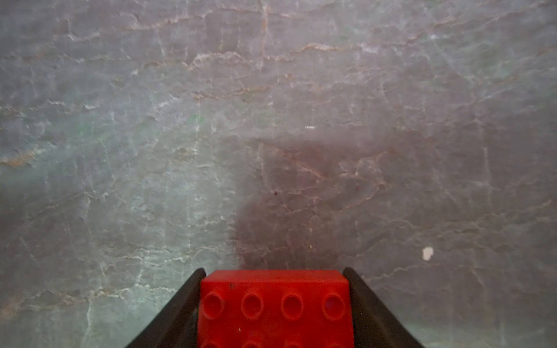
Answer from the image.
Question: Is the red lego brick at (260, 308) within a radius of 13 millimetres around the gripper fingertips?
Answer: Nope

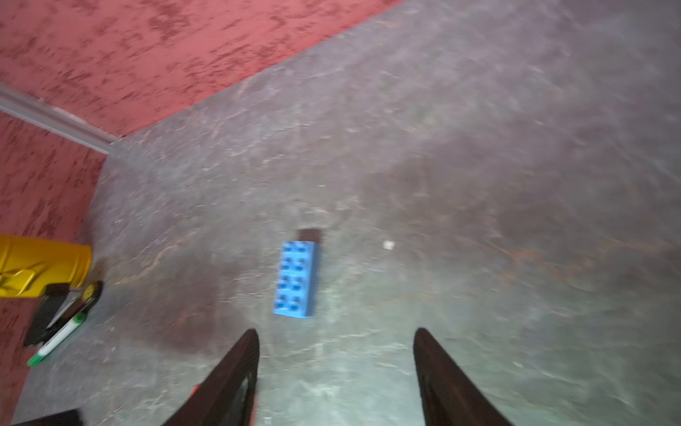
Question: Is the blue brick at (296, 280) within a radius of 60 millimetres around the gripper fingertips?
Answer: Nope

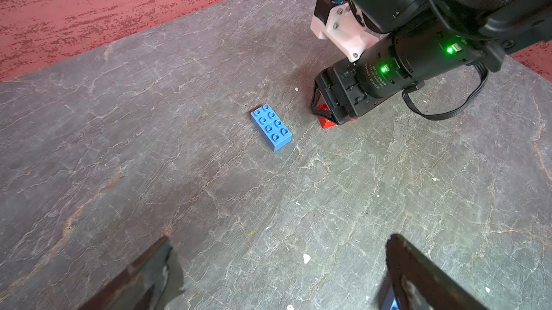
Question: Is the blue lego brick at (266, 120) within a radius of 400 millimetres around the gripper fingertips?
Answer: Yep

